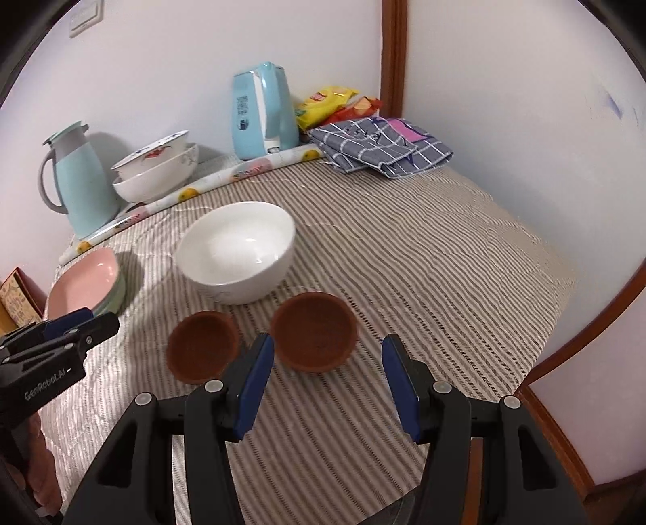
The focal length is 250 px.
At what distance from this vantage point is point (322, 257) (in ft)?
0.96

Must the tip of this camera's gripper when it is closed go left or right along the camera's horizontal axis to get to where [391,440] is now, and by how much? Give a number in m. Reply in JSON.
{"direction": "right", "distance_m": 0.050}

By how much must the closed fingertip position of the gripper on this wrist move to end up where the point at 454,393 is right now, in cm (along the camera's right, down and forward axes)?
(4.2, 0.4, -5.9)

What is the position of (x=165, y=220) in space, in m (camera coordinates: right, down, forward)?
(-0.277, -0.094, 0.351)

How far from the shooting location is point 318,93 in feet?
1.67

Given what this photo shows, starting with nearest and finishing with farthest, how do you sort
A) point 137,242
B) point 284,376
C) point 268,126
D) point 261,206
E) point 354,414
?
point 354,414
point 284,376
point 261,206
point 137,242
point 268,126

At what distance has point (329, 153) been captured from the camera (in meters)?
0.43

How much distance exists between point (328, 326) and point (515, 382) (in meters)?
0.21

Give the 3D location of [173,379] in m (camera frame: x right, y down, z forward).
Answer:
(-0.147, 0.099, 0.187)

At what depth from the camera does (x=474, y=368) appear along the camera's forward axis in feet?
0.65

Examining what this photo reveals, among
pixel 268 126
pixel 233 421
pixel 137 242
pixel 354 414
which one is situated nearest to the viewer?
pixel 233 421

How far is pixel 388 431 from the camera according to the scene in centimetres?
16.8

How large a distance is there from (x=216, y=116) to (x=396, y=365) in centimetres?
62.3

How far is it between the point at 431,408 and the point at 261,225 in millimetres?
248

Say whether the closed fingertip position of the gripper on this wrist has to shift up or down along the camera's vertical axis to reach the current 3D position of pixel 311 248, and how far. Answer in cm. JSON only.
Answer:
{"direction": "up", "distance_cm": 6.8}

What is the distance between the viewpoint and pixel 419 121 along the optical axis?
2.002 ft

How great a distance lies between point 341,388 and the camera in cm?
19.3

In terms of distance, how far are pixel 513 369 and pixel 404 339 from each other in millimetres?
131

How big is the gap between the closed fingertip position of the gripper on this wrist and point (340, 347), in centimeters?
6.9

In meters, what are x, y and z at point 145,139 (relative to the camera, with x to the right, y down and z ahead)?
(-0.421, -0.312, 0.392)

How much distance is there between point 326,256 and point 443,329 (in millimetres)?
156

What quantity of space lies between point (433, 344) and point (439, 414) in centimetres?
16.7

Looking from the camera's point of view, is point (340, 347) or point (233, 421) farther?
point (340, 347)

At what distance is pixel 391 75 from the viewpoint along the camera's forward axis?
562mm

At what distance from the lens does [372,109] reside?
17.81 inches

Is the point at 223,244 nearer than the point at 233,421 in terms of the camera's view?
No

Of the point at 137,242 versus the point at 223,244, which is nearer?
the point at 223,244
